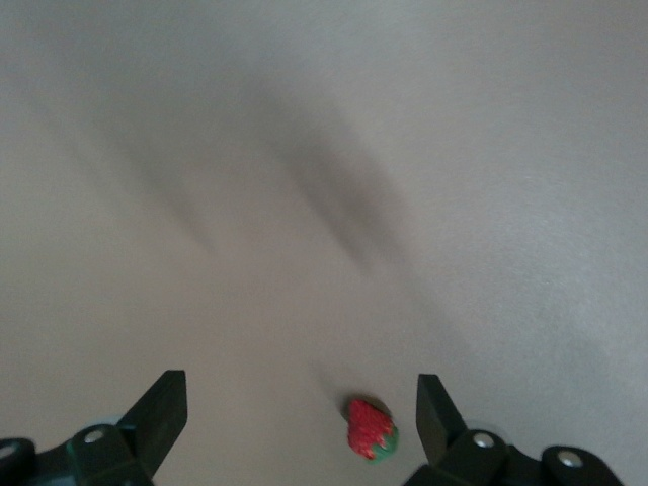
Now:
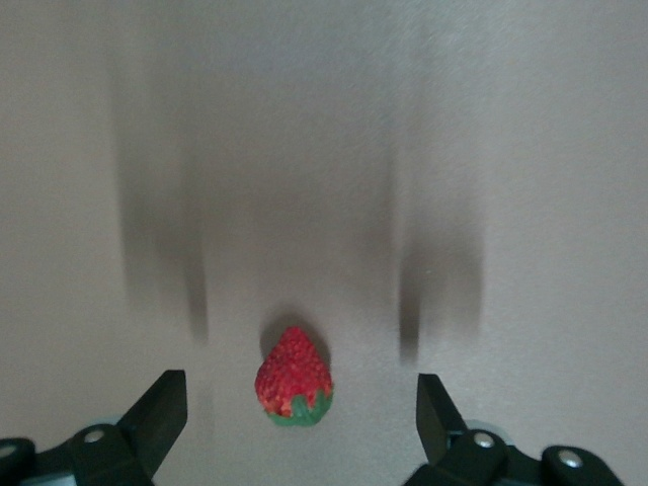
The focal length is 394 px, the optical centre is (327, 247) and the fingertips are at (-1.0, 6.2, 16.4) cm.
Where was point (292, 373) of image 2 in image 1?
[363, 433]
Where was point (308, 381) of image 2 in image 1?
[373, 432]
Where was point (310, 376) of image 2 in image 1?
[373, 429]
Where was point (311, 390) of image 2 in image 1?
[378, 437]
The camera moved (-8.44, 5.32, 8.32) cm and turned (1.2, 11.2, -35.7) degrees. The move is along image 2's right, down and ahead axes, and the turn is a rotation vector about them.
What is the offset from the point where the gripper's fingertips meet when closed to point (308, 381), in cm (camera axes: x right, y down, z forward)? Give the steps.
Match in image 1: (373, 432)
Lens distortion: small
Without the rotation = (373, 432) rotated by (-1.2, -11.2, 35.7) degrees = (177, 414)
Parallax in x = 177 - 308 = -131 px
Pixels from centre = 177 - 327 = -150 px
Depth = (focal length · move right - pixels from centre · move ahead) / parallax = (394 · (-8.44) - (-150) · 8.32) / (-131) = (-3325.36 - (-1248)) / (-131) = -2077.36 / (-131) = 15.9 cm
Right of the camera = (x - centre x) · depth / focal length = (308 - 327) · 15.9 / 394 = -0.8 cm
Down from the camera = (y - centre y) · depth / focal length = (381 - 247) · 15.9 / 394 = 5.4 cm
From the fingertips = (right, down, depth) - fingertips = (-0.8, 5.4, 15.9) - (-1.0, 6.2, 16.4) = (0.2, -0.8, -0.5) cm
Would the fingertips close on that exact spot? yes
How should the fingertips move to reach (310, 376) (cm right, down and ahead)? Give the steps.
Match in image 1: (373, 429)
Lens distortion: small
Without the rotation = (373, 429) rotated by (-1.2, -11.2, 35.7) degrees = (179, 412)
Parallax in x = 179 - 310 = -131 px
Pixels from centre = 179 - 327 = -148 px
Depth = (focal length · move right - pixels from centre · move ahead) / parallax = (394 · (-8.44) - (-148) · 8.32) / (-131) = (-3325.36 - (-1231.36)) / (-131) = -2094 / (-131) = 16.0 cm
Right of the camera = (x - centre x) · depth / focal length = (310 - 327) · 16.0 / 394 = -0.7 cm
Down from the camera = (y - centre y) · depth / focal length = (376 - 247) · 16.0 / 394 = 5.2 cm
From the fingertips = (right, down, depth) - fingertips = (-0.7, 5.2, 16.0) - (-1.0, 6.2, 16.4) = (0.3, -1.0, -0.4) cm
Would the fingertips close on that exact spot? yes
